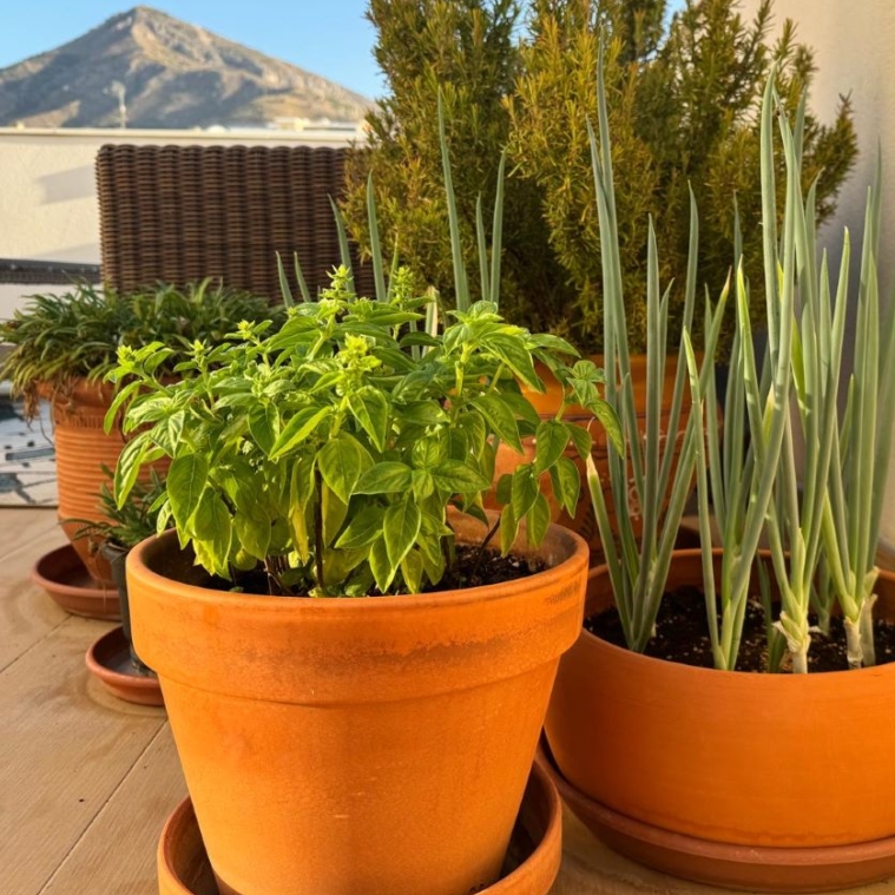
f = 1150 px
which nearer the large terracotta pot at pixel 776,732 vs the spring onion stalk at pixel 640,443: The large terracotta pot.
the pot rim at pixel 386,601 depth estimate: 565 mm.
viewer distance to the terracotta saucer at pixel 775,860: 698 mm.
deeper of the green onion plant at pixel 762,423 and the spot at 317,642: The green onion plant at pixel 762,423.
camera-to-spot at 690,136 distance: 1153 mm.
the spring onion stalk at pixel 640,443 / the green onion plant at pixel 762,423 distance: 111 mm.
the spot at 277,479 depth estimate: 610 mm.
